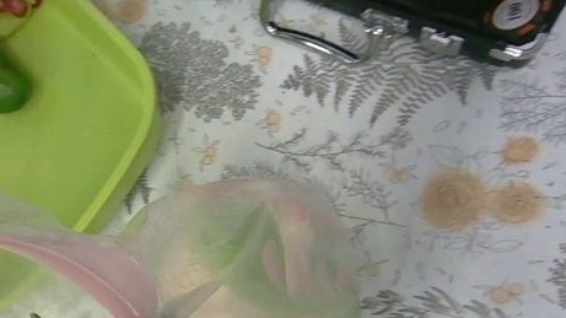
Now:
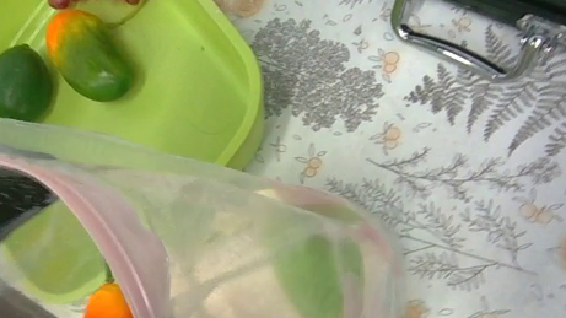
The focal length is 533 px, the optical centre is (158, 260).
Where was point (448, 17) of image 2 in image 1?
[307, 13]
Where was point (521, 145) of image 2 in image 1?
[378, 119]
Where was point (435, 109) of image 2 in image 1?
[306, 94]
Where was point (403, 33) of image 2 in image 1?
[271, 29]
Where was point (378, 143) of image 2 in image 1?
[263, 128]
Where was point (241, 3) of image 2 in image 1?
[124, 9]
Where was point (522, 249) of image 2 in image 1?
[391, 207]
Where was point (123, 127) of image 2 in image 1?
[26, 136]
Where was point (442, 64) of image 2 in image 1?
[307, 54]
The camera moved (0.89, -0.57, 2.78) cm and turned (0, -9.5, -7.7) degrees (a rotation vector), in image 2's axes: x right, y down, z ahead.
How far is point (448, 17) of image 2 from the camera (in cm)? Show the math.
Same point in image 1: (307, 13)
Lens distortion: small
Corrected for the turn = (307, 13) rotated by (0, 9.5, 7.7) degrees = (443, 26)
Parallax in y = 26 − 17 = 9 px, too small to triangulate
Estimated depth ≈ 38.6 cm
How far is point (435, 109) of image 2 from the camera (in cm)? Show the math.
Same point in image 1: (306, 94)
Lens distortion: small
Corrected for the turn = (306, 94) rotated by (0, 9.5, 7.7) degrees = (430, 112)
Parallax in x = 430 − 435 = -5 px, too small to triangulate
Estimated depth ≈ 38.5 cm
